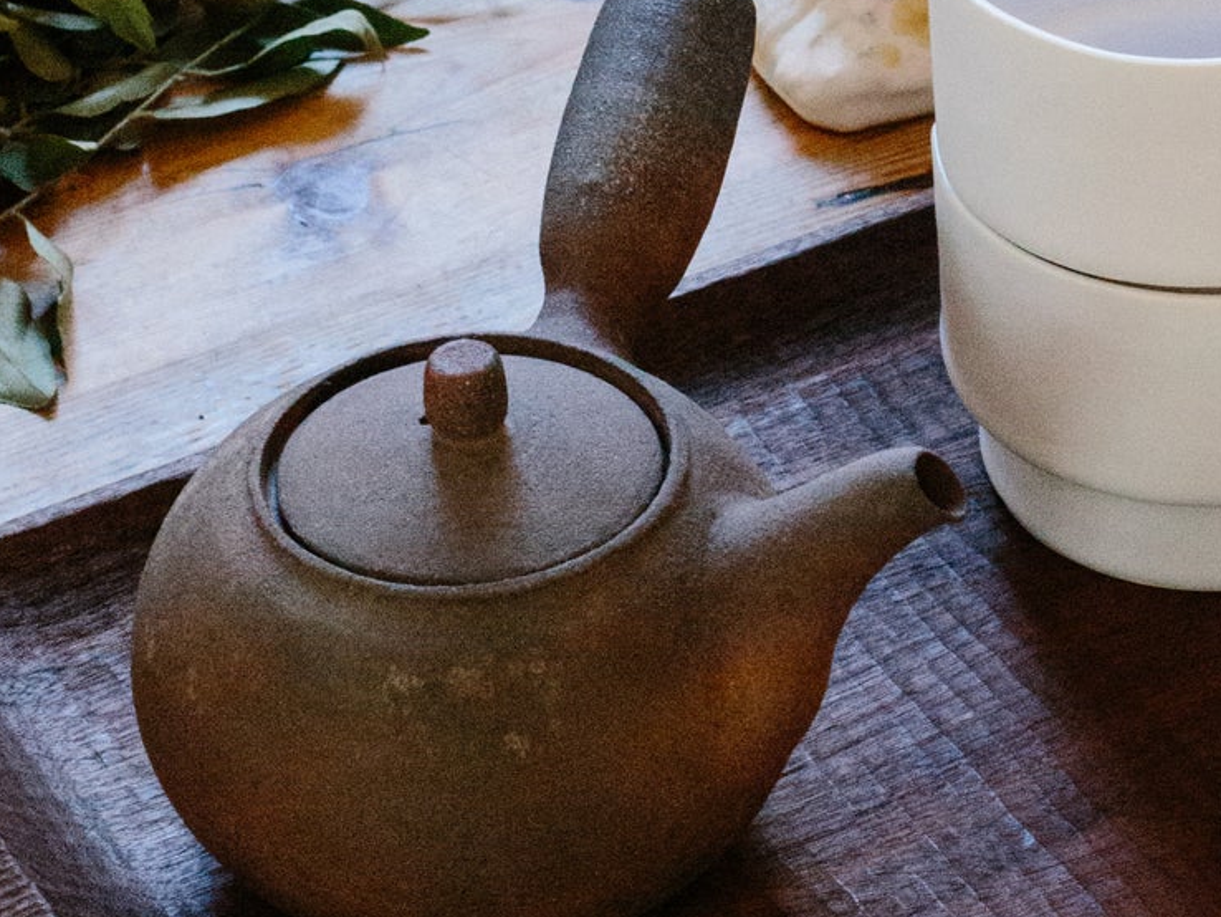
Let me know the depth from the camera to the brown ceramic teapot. 750 millimeters
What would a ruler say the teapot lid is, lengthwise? 60 millimeters
